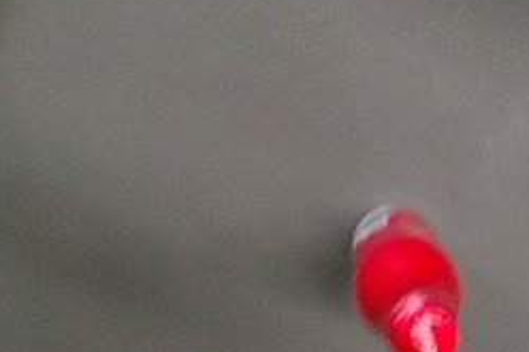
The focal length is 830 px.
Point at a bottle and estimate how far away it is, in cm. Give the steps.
Location: (406, 282)
Opposite edges: (355, 291), (459, 291)
Size in the image = 459 - 355 = 104 px
Physical size ~ 4.7 cm
Distance from the camera = focal length * physical size / size in the image = 830 * 4.7 / 104 = 37.5 cm
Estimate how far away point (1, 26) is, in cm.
45.8
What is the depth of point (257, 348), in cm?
49.0
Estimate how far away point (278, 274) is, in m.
0.484
